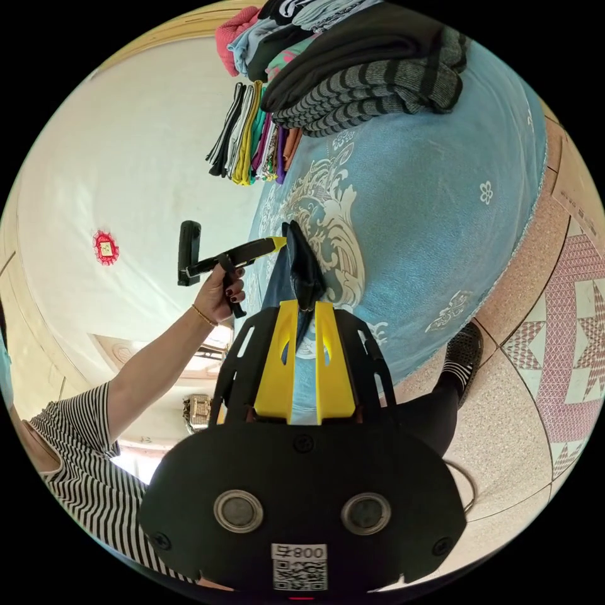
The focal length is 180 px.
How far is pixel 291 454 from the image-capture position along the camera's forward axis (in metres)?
0.042
